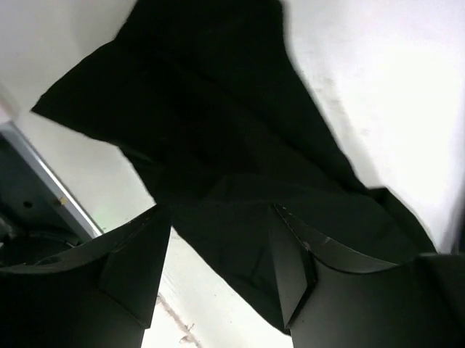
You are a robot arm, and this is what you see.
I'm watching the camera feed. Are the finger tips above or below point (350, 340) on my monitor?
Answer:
Above.
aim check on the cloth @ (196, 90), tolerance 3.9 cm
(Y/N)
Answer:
Y.
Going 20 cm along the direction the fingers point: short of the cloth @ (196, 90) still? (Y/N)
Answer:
N.
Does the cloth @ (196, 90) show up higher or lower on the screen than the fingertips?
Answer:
Higher.
